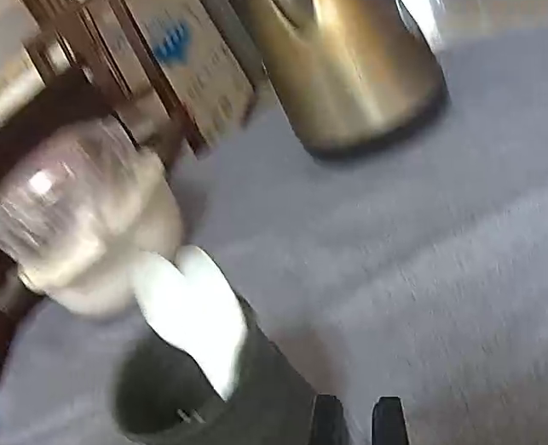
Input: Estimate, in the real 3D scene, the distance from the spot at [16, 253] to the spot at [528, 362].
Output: about 44.2 cm
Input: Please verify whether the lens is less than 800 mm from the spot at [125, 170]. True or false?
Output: true
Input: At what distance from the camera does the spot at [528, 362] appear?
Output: about 23.3 cm
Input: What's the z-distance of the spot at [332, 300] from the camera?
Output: about 34.4 cm
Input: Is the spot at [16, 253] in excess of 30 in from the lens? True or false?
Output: false
